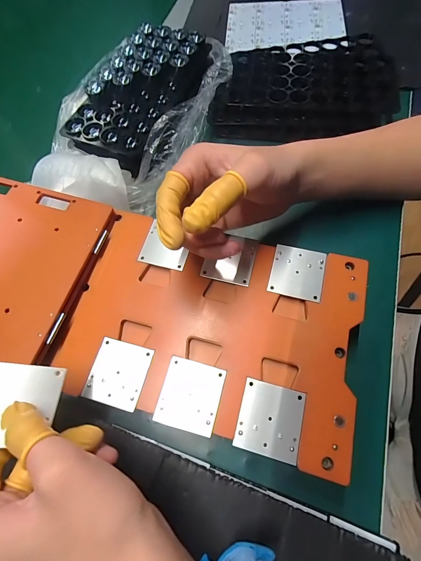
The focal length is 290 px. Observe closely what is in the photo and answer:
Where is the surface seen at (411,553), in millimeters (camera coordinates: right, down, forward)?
(230, 313, 329)

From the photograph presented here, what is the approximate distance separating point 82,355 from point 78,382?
0.79 inches

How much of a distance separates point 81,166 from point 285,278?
0.735ft

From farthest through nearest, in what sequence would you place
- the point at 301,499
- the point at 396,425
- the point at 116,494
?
the point at 396,425 → the point at 301,499 → the point at 116,494

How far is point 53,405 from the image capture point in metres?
0.182

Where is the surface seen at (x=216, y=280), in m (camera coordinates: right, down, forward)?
(0.005, 0.001, 0.254)

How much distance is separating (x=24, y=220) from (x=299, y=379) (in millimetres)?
273

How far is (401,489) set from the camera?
359mm

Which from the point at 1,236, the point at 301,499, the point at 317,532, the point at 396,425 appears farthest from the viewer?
the point at 396,425

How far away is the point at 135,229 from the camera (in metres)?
0.280

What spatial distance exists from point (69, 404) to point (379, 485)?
24.9 centimetres

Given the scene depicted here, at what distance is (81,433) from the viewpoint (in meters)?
0.184

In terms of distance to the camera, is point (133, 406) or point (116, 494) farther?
point (133, 406)

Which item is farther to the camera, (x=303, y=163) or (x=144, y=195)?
(x=144, y=195)

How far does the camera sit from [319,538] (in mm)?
193

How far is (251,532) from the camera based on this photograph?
196mm

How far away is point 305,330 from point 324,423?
68mm

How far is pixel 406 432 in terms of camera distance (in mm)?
395

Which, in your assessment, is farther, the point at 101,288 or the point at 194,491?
the point at 101,288

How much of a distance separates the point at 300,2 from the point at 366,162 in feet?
1.260

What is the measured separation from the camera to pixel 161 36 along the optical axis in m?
0.347

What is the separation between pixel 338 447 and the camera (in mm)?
198

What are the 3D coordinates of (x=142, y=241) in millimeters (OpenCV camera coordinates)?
(-64, -36, 273)
